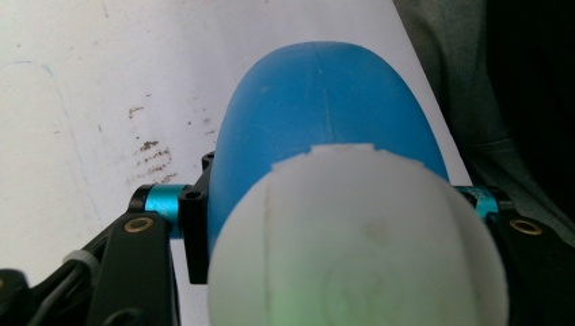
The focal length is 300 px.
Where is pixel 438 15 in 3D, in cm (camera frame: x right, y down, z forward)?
(16.3, -15.9, 31.5)

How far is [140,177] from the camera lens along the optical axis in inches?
9.81

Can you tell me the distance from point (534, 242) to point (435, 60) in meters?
0.298

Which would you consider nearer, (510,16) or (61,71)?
(61,71)

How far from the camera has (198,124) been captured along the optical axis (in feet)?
0.818

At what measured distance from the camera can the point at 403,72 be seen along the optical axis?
244 mm

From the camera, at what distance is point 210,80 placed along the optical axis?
251mm

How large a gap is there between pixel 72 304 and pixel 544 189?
39.5 centimetres

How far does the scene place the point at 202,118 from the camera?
24.9 cm

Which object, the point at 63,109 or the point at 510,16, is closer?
the point at 63,109

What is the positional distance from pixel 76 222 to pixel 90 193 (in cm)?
2.7

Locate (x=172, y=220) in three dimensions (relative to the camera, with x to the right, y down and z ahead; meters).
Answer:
(-0.038, 0.019, 0.098)

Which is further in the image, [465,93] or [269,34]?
[465,93]

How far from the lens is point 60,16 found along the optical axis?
0.262m

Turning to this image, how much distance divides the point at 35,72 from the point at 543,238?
1.181 feet

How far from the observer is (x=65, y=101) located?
0.844 ft

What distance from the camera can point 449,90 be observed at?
1.103ft
